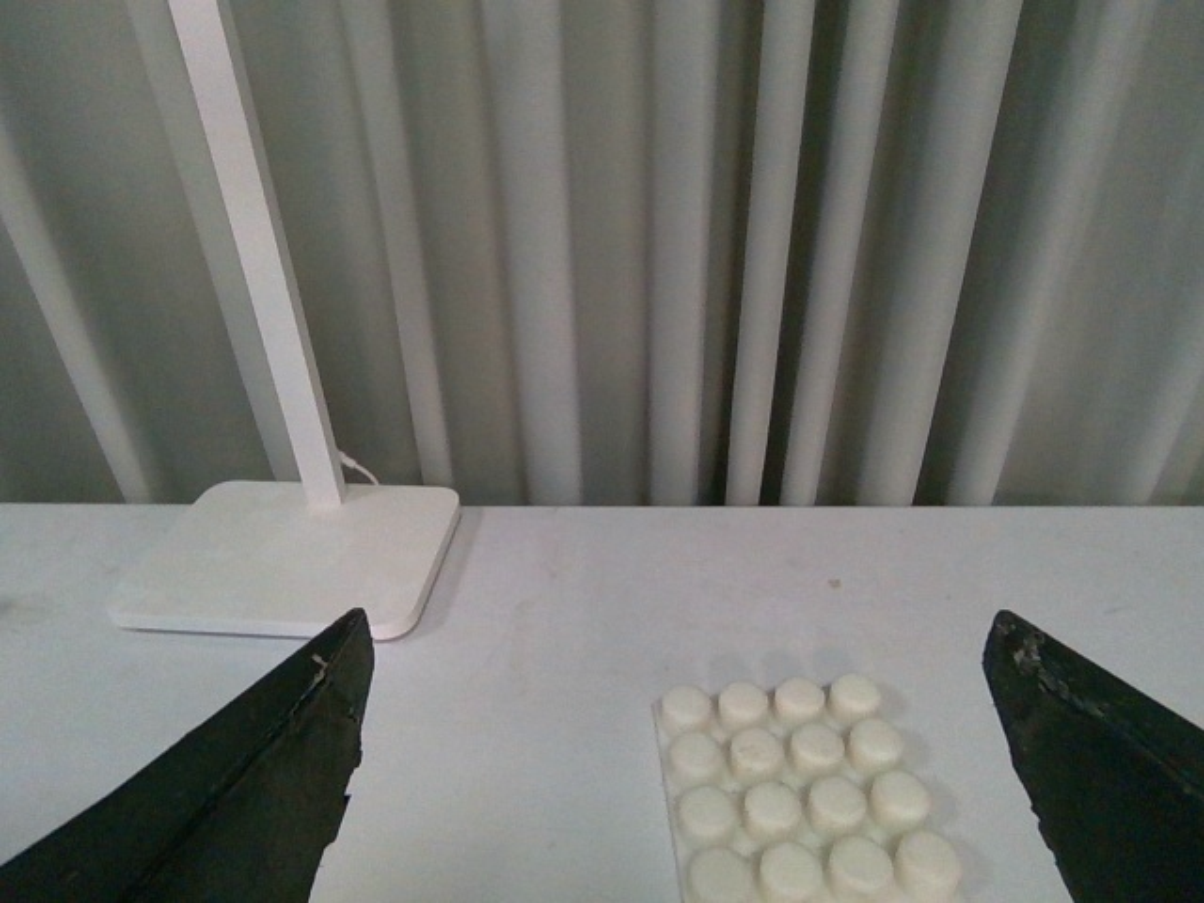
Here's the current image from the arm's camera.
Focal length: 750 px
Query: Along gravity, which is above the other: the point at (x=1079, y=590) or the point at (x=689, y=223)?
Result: point at (x=689, y=223)
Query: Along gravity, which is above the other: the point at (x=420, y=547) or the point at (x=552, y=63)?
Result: point at (x=552, y=63)
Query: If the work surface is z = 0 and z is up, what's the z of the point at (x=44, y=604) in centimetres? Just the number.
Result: 0.0
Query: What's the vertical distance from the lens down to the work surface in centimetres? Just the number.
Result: 34.5
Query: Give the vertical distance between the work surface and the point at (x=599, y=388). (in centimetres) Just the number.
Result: 7.9
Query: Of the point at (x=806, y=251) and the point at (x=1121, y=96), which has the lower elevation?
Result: point at (x=806, y=251)
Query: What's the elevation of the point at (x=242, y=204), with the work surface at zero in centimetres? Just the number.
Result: 25.1
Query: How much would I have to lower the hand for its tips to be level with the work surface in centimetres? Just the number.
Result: 27.4
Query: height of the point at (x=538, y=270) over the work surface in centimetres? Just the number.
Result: 18.4
